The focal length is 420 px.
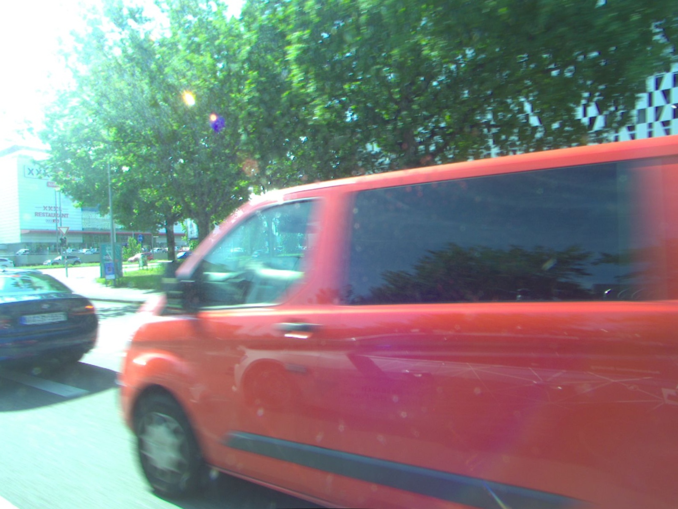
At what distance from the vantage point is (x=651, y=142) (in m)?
1.60

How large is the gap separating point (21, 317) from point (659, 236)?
6090mm

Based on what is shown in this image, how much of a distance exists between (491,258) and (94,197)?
98.0 ft

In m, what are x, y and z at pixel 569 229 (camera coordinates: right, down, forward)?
(1.18, -0.12, 2.18)

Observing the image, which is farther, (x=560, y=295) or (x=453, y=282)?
(x=453, y=282)

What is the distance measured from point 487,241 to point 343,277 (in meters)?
0.72

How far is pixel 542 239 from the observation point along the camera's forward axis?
2.13 m

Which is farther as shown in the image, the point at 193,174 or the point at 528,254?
the point at 193,174

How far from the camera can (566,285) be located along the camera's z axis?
5.43 feet

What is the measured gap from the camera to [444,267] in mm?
1954

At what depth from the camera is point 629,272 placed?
152cm

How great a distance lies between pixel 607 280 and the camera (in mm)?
1635

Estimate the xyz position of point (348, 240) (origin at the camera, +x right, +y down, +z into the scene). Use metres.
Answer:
(0.05, -0.07, 2.11)

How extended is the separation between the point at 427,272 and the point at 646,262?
81 cm

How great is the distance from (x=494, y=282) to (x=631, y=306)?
0.46 m

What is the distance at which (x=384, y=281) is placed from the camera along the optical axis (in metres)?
2.12

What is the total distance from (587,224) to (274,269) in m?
1.71

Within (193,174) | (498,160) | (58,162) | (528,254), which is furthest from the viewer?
(193,174)

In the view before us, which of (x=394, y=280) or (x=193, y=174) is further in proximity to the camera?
(x=193, y=174)

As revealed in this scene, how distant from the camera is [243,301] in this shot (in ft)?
7.99

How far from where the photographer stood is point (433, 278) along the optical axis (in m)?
1.96

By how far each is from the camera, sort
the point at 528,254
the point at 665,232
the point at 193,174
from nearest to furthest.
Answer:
the point at 665,232, the point at 528,254, the point at 193,174

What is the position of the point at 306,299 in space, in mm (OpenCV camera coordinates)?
(-171, 224, 2140)
